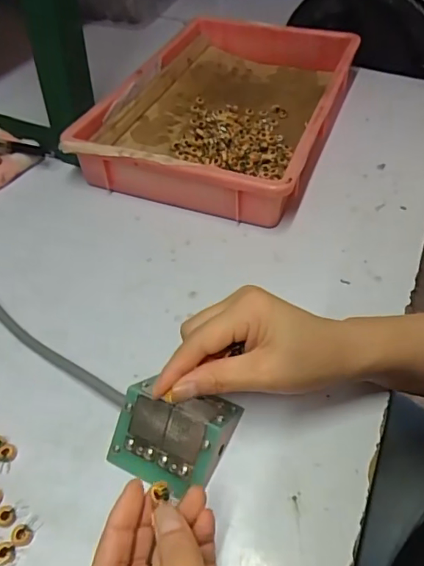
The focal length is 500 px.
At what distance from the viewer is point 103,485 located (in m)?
0.33

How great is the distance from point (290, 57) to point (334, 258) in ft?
1.29

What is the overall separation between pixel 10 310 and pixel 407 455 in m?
0.41

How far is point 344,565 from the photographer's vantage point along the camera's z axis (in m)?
0.30

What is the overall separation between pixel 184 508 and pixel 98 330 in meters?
0.18

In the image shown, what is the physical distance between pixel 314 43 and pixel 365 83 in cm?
9.4

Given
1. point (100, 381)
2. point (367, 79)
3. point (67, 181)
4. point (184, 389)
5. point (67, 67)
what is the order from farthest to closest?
point (367, 79), point (67, 181), point (67, 67), point (100, 381), point (184, 389)

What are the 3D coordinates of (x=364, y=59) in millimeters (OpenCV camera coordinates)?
(223, -328, 708)

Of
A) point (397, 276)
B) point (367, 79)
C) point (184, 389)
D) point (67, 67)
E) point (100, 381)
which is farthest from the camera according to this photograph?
point (367, 79)

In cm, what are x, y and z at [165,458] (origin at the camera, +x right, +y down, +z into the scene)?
(-3.0, 11.2, 32.6)

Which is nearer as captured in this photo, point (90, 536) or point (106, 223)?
point (90, 536)

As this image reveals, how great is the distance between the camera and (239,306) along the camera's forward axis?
12.32 inches

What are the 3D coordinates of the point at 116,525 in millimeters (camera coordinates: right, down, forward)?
(-50, 126, 268)

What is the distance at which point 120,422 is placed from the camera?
336 mm

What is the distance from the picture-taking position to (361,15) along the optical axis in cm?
68.2

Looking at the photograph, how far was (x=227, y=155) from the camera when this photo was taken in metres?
0.54

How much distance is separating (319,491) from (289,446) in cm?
3.3

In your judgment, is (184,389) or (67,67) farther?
(67,67)

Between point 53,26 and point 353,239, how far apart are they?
1.162 ft

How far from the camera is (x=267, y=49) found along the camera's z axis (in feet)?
2.33

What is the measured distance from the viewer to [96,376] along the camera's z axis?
1.258 ft

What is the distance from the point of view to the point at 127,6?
859 millimetres

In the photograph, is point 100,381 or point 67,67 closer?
point 100,381
